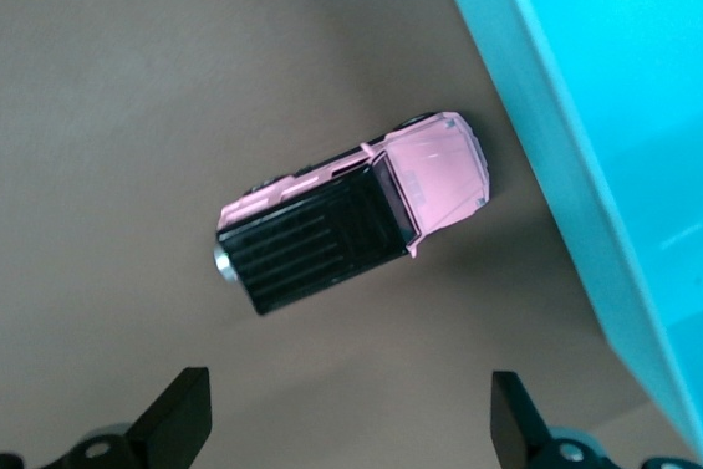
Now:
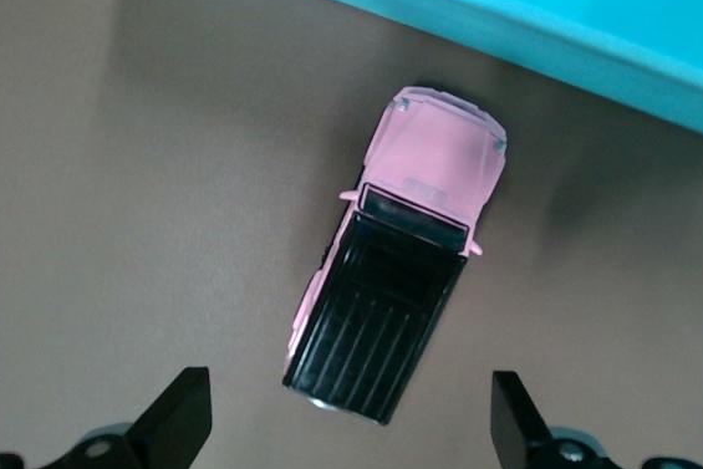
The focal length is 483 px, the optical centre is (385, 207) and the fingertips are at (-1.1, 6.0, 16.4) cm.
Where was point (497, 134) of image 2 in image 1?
[485, 194]
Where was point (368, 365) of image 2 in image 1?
[287, 267]
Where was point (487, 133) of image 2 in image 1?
[481, 189]
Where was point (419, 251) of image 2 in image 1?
[385, 223]
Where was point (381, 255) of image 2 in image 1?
[360, 205]
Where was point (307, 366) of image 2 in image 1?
[246, 234]
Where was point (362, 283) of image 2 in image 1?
[332, 212]
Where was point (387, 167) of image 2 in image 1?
[405, 153]
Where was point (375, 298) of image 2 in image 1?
[332, 228]
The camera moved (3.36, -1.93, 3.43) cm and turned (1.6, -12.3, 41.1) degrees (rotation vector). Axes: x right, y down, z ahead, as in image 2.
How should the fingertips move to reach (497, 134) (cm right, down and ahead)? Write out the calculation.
Same point in image 1: (485, 194)
Lens distortion: small
Without the rotation = (485, 194) rotated by (-1.6, 12.3, -41.1) degrees = (559, 102)
Disparity in x = 559 − 497 = 62 px
Pixels from centre = 559 − 385 = 174 px
Depth = (focal length × move right − pixels from centre × move ahead) ÷ disparity = (483 × 3.36 − 174 × 3.43) ÷ 62 = (1622.88 − 596.82) ÷ 62 = 1026.06 ÷ 62 = 16.5 cm
Right of the camera = (x − centre x) × depth ÷ focal length = (497 − 385) × 16.5 ÷ 483 = 3.8 cm
Down from the camera = (y − centre y) × depth ÷ focal length = (134 − 207) × 16.5 ÷ 483 = -2.5 cm
Offset = (right, down, depth) − fingertips = (3.8, -2.5, 16.5) − (-1.1, 6.0, 16.4) = (4.9, -8.5, 0.1) cm
Would the fingertips close on that exact spot? no
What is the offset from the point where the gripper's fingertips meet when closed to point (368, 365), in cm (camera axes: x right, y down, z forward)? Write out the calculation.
Same point in image 1: (287, 267)
Lens distortion: small
Without the rotation = (287, 267) rotated by (-1.6, 12.3, -41.1) degrees = (451, 293)
Disparity in x = 451 − 368 = 83 px
Pixels from centre = 451 − 385 = 66 px
Depth = (focal length × move right − pixels from centre × move ahead) ÷ disparity = (483 × 3.36 − 66 × 3.43) ÷ 83 = (1622.88 − 226.38) ÷ 83 = 1396.5 ÷ 83 = 16.8 cm
Right of the camera = (x − centre x) × depth ÷ focal length = (368 − 385) × 16.8 ÷ 483 = -0.6 cm
Down from the camera = (y − centre y) × depth ÷ focal length = (365 − 207) × 16.8 ÷ 483 = 5.5 cm
Offset = (right, down, depth) − fingertips = (-0.6, 5.5, 16.8) − (-1.1, 6.0, 16.4) = (0.5, -0.5, 0.4) cm
Would the fingertips close on that exact spot? yes
